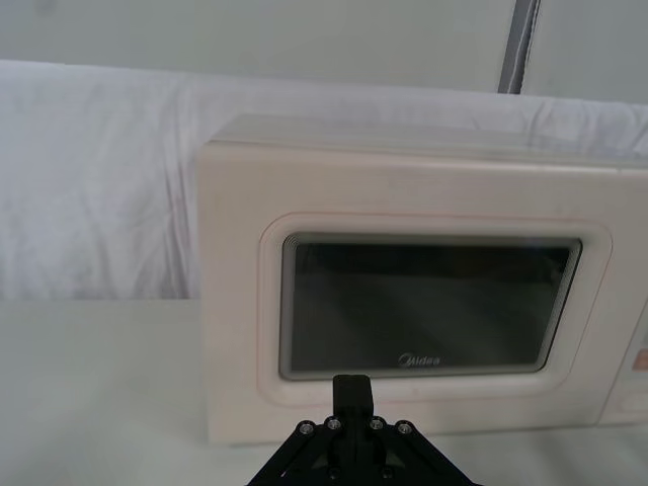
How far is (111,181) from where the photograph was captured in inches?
22.08

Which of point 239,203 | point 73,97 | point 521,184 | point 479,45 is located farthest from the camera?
point 479,45

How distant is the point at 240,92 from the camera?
54.5cm

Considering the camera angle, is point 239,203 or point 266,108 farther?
point 266,108

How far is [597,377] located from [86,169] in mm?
643

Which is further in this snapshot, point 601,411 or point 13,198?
point 13,198

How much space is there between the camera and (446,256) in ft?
0.944

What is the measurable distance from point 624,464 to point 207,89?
60.9cm

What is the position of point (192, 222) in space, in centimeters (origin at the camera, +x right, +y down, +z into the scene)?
(-19.9, -3.2, 59.7)

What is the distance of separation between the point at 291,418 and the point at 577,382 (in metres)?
0.248

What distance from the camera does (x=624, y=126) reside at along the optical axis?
0.632 meters

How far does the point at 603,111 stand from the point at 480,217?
516 mm

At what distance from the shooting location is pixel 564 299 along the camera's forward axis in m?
0.318

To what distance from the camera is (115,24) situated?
669 mm

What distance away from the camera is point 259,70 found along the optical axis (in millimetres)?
732

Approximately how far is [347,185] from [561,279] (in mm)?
191

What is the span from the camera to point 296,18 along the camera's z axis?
713 millimetres

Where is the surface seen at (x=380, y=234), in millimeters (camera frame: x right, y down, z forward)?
(36, -6, 271)

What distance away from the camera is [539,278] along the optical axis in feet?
1.008

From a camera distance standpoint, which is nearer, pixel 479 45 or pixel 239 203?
pixel 239 203

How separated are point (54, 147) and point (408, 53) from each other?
617mm

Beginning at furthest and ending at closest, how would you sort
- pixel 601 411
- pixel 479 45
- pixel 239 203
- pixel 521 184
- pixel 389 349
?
pixel 479 45 → pixel 601 411 → pixel 389 349 → pixel 521 184 → pixel 239 203

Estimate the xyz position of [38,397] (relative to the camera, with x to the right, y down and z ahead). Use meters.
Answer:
(-0.274, 0.146, 0.379)
